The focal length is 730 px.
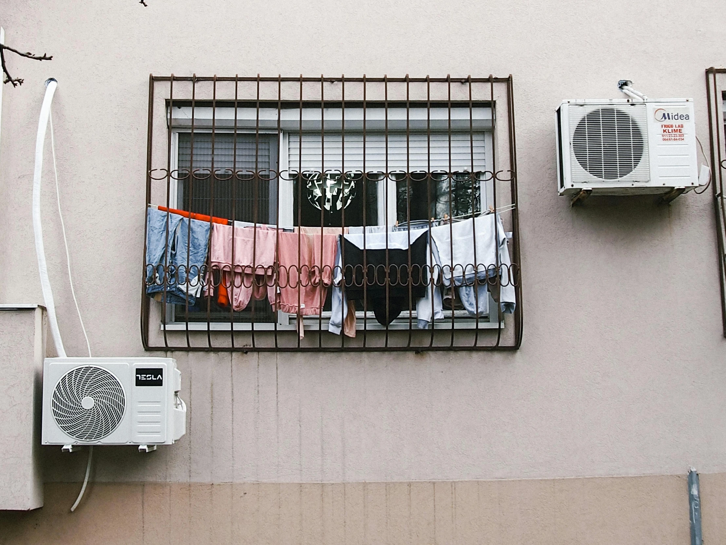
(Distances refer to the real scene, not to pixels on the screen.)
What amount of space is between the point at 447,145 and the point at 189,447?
2608mm

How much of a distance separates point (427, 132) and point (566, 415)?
2037 millimetres

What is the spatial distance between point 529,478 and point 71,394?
109 inches

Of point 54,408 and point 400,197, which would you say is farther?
point 400,197

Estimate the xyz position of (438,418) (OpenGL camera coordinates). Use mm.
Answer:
(471, -915, -4555)

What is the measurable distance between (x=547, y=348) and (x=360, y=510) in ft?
5.09

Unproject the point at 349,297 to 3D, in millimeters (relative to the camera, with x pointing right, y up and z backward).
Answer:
(-88, -156, -4574)

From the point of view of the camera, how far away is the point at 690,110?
4.53 m

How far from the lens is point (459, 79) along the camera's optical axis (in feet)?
15.8

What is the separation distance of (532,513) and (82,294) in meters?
3.14

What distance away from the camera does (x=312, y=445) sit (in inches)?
178

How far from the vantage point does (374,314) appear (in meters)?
4.65

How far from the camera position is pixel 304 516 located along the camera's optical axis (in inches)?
176

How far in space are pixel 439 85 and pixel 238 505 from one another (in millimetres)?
2993

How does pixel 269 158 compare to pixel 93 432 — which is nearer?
pixel 93 432

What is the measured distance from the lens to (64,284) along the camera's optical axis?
15.2 feet

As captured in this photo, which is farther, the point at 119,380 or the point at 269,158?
the point at 269,158

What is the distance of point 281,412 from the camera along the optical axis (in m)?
4.55

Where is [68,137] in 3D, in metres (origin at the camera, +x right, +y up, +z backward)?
(-1.92, 0.88, -4.73)

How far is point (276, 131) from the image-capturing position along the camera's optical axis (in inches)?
195

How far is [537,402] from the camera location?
458cm
